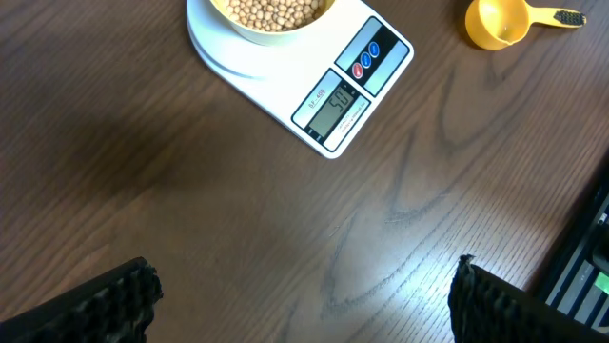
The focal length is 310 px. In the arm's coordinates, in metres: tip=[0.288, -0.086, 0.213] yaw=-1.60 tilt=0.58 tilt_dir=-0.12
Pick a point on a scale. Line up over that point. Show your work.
Scale: at (318, 80)
Spot straight below the gripper: (293, 231)
Gap right in the image ≈ 0.022 m
Gap up in the image ≈ 0.149 m
Image right, in the arm's axes = (cos(yaw), sin(yaw)) = (cos(-1.60), sin(-1.60)) = (-0.029, -1.000)
Image up, in the arm's axes = (-sin(yaw), cos(yaw)) = (1.000, -0.029)
Move = gap right · image right + gap up · image up = 0.022 · (-0.029, -1.000) + 0.149 · (1.000, -0.029) = (0.148, -0.026) m
Target = tip + move = (0.288, -0.086) + (0.148, -0.026) = (0.436, -0.112) m
Distance to move = √(0.148² + (-0.026)²) = 0.150 m
Lined up before the move (within 0.02 m)? 0.150 ≥ 0.02, so no
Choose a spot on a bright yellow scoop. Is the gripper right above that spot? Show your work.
Bright yellow scoop: at (500, 19)
Spot straight below the gripper: (293, 231)
Gap right in the image ≈ 0.223 m
Gap up in the image ≈ 0.231 m
Image right, in the arm's axes = (cos(yaw), sin(yaw)) = (cos(-1.60), sin(-1.60)) = (-0.029, -1.000)
Image up, in the arm's axes = (-sin(yaw), cos(yaw)) = (1.000, -0.029)
Move = gap right · image right + gap up · image up = 0.223 · (-0.029, -1.000) + 0.231 · (1.000, -0.029) = (0.225, -0.230) m
Target = tip + move = (0.288, -0.086) + (0.225, -0.230) = (0.513, -0.316) m
Distance to move = √(0.225² + (-0.230)²) = 0.322 m
Lined up (within 0.02 m)? 0.322 ≥ 0.02, so no
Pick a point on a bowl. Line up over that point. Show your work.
Bowl: at (265, 38)
Spot straight below the gripper: (293, 231)
Gap right in the image ≈ -0.028 m
Gap up in the image ≈ 0.165 m
Image right, in the arm's axes = (cos(yaw), sin(yaw)) = (cos(-1.60), sin(-1.60)) = (-0.029, -1.000)
Image up, in the arm's axes = (-sin(yaw), cos(yaw)) = (1.000, -0.029)
Move = gap right · image right + gap up · image up = -0.028 · (-0.029, -1.000) + 0.165 · (1.000, -0.029) = (0.166, 0.023) m
Target = tip + move = (0.288, -0.086) + (0.166, 0.023) = (0.454, -0.063) m
Distance to move = √(0.166² + 0.023²) = 0.168 m
Lined up before the move (within 0.02 m)? 0.168 ≥ 0.02, so no
